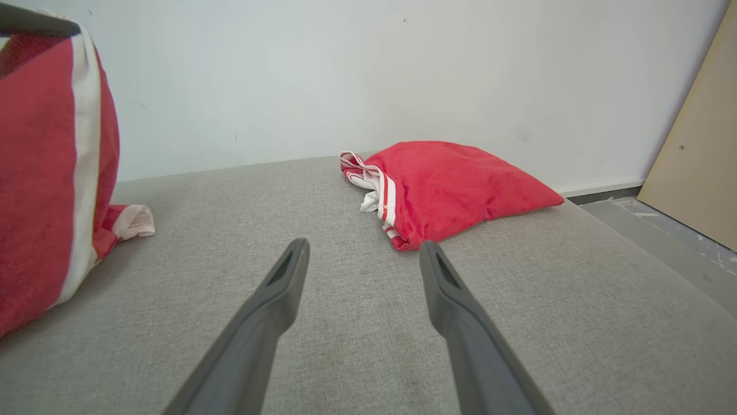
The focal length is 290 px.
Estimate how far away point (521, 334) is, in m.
0.19
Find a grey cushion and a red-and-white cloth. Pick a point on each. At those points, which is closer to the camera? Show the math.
Grey cushion: pixel (623, 339), depth ≈ 18.8 cm
Red-and-white cloth: pixel (444, 188), depth ≈ 27.8 cm
Comparison: 18.8 < 27.8
Closer to the camera: grey cushion
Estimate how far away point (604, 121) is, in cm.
79.4
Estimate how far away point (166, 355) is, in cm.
17.3
